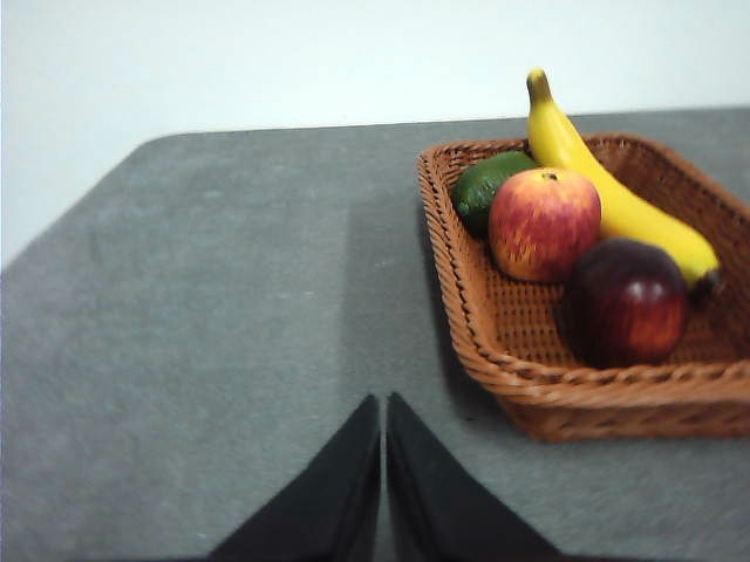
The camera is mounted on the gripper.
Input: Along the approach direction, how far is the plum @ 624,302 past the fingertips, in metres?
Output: 0.130 metres
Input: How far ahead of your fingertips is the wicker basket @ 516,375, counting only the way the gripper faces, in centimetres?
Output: 8.1 centimetres
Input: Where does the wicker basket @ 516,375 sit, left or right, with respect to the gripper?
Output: right
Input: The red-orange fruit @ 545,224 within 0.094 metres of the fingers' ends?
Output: no
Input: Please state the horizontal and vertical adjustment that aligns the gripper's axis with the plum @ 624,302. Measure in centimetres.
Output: right by 11.3 centimetres, down by 2.8 centimetres
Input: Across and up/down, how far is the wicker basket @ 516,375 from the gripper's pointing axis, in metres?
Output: right by 0.052 metres, down by 0.038 metres
